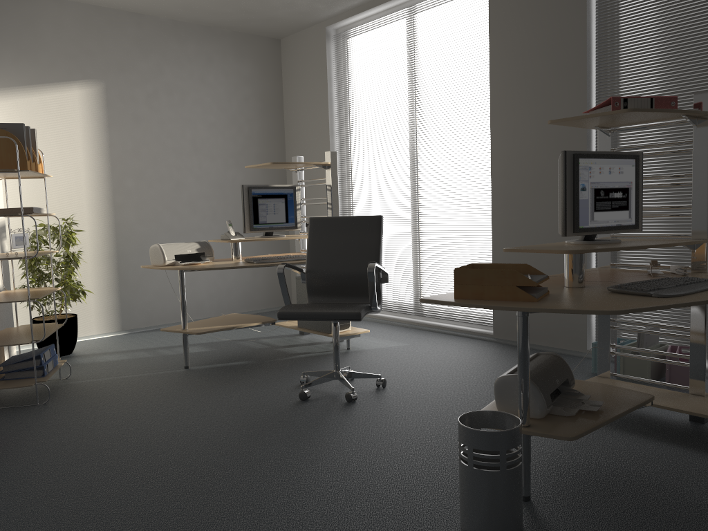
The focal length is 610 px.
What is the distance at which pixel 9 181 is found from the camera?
5.11 meters

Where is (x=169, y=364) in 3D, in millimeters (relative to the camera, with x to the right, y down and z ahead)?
(-1359, 727, 4522)

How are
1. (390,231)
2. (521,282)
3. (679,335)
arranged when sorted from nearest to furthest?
(521,282), (679,335), (390,231)

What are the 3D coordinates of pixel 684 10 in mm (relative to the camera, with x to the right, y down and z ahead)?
(1999, -1544, 3705)

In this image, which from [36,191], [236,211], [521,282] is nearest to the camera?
[521,282]

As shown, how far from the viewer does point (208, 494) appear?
94.0 inches

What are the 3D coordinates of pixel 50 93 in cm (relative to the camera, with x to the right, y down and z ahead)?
(-261, -148, 528)

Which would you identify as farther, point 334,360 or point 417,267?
point 417,267

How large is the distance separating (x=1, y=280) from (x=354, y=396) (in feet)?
8.64

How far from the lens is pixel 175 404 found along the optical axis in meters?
3.55

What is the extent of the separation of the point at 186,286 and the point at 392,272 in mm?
2088

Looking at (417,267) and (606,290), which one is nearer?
(606,290)

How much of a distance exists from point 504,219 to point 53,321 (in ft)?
11.8

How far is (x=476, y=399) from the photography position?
11.3 feet

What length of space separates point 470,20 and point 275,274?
337 centimetres

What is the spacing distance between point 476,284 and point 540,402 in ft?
1.62

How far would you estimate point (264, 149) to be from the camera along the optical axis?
670 centimetres

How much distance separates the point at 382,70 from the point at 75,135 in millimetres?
2821

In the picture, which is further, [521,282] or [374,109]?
[374,109]

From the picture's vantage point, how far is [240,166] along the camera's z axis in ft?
21.4

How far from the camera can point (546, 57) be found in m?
4.35

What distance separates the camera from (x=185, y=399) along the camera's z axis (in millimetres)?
3637
